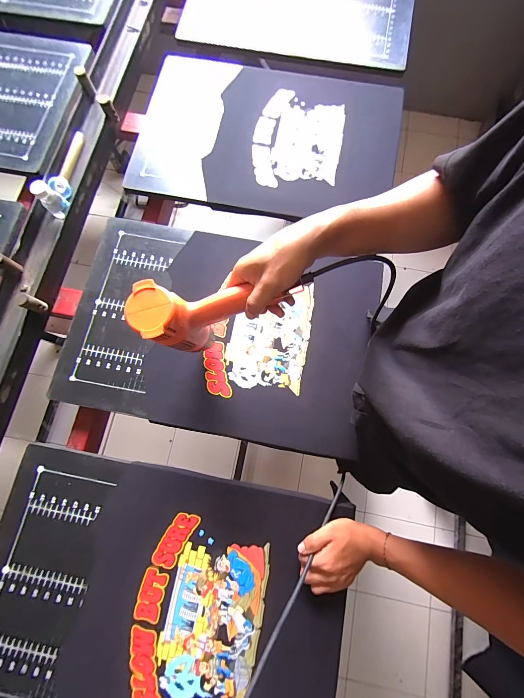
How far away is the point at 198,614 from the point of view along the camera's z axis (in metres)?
0.460

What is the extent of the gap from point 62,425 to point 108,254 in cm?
113.7

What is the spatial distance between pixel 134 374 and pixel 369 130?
2.648 ft

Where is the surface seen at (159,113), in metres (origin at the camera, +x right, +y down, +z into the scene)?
(-0.272, -0.624, 0.767)

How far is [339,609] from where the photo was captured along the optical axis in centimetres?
47.4

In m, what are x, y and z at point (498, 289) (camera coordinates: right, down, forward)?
(0.175, -0.044, 0.207)

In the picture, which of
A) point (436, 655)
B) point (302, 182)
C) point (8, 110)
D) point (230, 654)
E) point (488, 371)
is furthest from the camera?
point (436, 655)

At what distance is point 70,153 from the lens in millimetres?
672

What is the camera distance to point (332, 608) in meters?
0.472

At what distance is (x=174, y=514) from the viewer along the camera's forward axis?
0.496 meters

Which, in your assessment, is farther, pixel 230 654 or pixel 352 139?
pixel 352 139

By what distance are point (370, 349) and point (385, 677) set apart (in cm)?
168.4

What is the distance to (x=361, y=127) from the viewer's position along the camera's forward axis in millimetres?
706

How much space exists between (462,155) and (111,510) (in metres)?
0.700

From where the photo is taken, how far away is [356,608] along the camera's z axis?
4.207 ft

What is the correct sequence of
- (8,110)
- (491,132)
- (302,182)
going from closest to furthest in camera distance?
(491,132), (302,182), (8,110)

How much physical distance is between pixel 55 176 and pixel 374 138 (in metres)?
0.760

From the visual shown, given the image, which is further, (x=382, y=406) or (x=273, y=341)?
(x=273, y=341)

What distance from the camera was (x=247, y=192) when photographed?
64.0cm

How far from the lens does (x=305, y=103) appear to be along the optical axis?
70.3cm

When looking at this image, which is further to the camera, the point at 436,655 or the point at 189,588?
the point at 436,655

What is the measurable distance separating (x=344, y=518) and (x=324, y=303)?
38.8 centimetres

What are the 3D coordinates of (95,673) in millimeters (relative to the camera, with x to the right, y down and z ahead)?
(-261, 511, 447)
